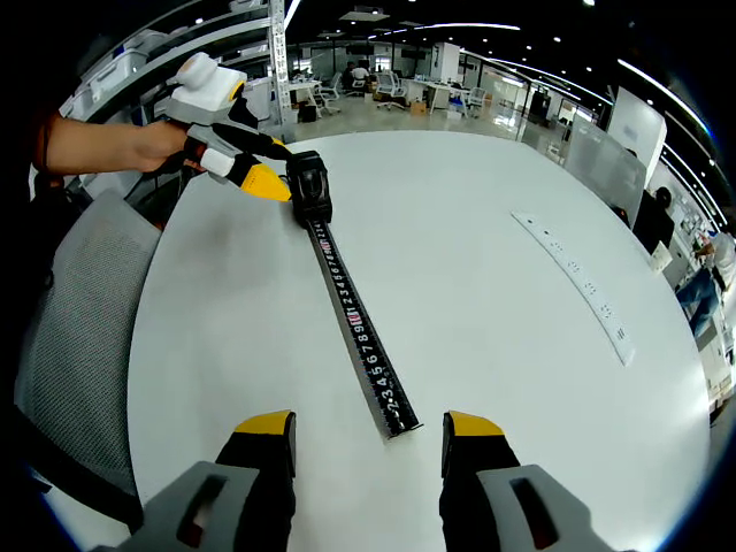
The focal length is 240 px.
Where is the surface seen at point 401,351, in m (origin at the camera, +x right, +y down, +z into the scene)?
(0.025, 0.045, 0.189)

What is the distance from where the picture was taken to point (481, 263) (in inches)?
9.49

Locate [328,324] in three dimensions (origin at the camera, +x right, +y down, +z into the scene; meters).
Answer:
(-0.035, 0.026, 0.202)

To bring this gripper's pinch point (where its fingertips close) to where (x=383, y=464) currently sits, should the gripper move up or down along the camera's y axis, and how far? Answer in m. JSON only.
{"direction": "down", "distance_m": 0.055}

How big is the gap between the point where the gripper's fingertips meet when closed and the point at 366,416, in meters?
0.043

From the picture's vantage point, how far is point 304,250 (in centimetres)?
25.6

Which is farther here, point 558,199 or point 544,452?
point 558,199

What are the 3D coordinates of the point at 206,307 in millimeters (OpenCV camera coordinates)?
(-169, 14, 211)

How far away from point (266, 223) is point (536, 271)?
0.338m

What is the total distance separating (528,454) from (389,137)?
2.092 ft

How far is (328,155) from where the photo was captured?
1.427 feet

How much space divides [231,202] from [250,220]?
86 millimetres

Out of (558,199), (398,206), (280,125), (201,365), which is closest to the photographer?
(201,365)

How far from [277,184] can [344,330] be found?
0.460 ft

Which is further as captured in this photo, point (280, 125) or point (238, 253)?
point (280, 125)

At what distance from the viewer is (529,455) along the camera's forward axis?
130 mm

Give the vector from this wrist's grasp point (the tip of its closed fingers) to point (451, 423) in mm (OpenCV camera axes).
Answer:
(30, -8, -38)

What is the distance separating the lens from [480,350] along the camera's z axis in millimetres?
187

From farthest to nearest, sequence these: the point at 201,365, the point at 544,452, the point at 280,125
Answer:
the point at 280,125, the point at 201,365, the point at 544,452

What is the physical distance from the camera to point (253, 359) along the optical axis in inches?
7.19

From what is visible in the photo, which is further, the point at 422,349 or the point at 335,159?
the point at 335,159

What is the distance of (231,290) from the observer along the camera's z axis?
22.3cm

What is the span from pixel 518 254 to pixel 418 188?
175 mm

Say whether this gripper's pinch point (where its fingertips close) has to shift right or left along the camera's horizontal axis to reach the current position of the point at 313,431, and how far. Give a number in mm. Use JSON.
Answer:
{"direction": "left", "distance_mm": 44}

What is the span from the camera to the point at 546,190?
1.251 feet

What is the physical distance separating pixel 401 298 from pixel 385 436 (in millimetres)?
118

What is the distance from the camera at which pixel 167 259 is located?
26.4cm
